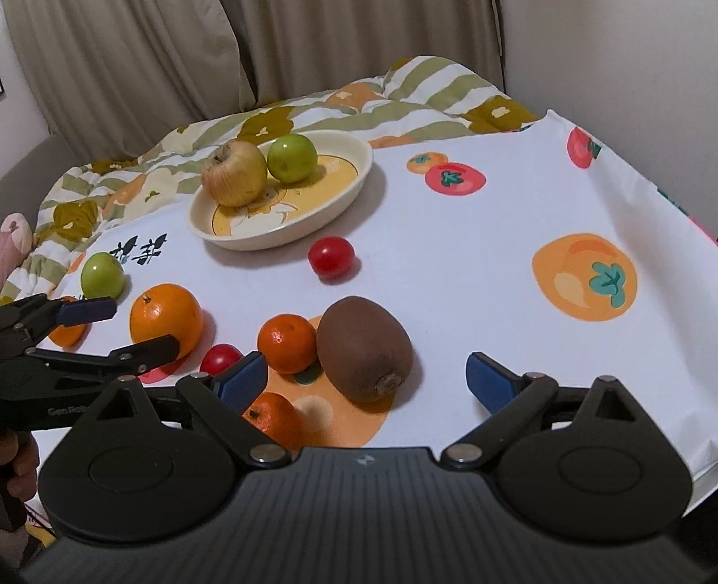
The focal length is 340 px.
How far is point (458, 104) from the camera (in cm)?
87.7
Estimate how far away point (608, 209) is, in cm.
23.5
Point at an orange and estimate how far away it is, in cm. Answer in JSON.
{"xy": [287, 337], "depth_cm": 18.8}
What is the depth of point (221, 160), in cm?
30.7
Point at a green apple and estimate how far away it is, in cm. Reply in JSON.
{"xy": [292, 152], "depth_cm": 32.0}
